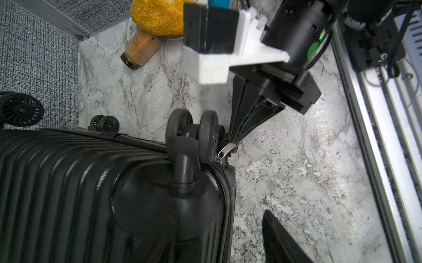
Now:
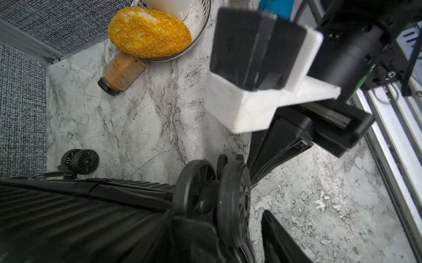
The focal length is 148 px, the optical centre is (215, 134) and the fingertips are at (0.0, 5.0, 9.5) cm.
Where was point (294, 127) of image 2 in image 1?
[257, 87]
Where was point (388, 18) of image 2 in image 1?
out of view
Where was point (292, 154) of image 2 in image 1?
[267, 115]
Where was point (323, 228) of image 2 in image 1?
[302, 190]
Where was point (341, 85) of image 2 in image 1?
[294, 51]
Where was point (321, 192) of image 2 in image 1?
[304, 161]
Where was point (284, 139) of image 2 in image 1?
[252, 98]
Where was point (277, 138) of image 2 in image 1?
[247, 98]
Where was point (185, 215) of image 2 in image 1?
[175, 135]
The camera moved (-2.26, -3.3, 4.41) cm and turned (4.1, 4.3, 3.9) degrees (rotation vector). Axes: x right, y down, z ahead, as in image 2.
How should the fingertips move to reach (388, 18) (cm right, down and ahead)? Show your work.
Match in image 1: out of view, so can't triangulate
Estimated depth: about 9.5 cm
Right of the camera: about 11.1 cm
Down from the camera: about -7.0 cm
Offset = (right, down, depth) - fingertips = (11.1, -7.0, 9.5) - (0.0, 5.0, 9.5) = (11.1, -12.0, 0.0) cm
Would closing now pinch that exact spot? no
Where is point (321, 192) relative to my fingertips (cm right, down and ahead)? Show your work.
Match in image 1: (304, 161)
Lens distortion: small
Corrected for the turn = (304, 161) rotated by (-4.1, -4.3, -3.9) degrees = (293, 165)
Disparity in x = 293 - 321 = -28 px
Pixels from centre = 293 - 215 = 78 px
Depth = (focal length * move right - pixels from centre * move ahead) / disparity = (148 * (-2.26) - 78 * 4.41) / (-28) = (-334.48 - 343.98) / (-28) = -678.46 / (-28) = 24.2 cm
Right of the camera: about 17.4 cm
Down from the camera: about 9.0 cm
Offset = (right, down, depth) - fingertips = (17.4, 9.0, 24.2) - (0.0, 5.0, 9.5) = (17.4, 4.0, 14.7) cm
Would closing now pinch that exact spot? no
